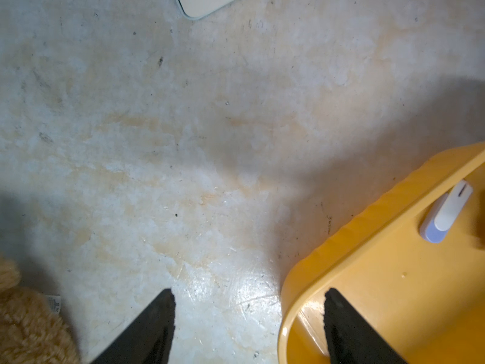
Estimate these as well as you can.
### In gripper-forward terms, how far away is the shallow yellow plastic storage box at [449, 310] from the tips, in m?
Approx. 0.057m

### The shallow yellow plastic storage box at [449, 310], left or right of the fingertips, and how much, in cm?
Right 18.3cm

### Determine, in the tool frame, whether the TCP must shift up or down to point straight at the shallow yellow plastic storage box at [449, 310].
Down

